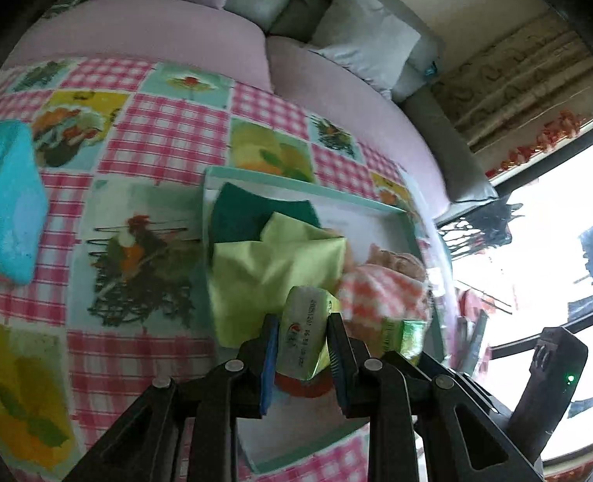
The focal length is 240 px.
Give the depth of the cloths near (270, 260) relative to the camera. (Unit: cm) Just the number.
16.1

Give the depth of the surface at (502, 213) relative to the camera. (Unit: cm) Just the number.
112.8

Give the depth of the surface at (472, 106) relative to the camera. (Unit: cm) Just the number.
93.9

Give the depth of the surface at (255, 169) relative to the camera. (Unit: cm) Just the number.
24.5

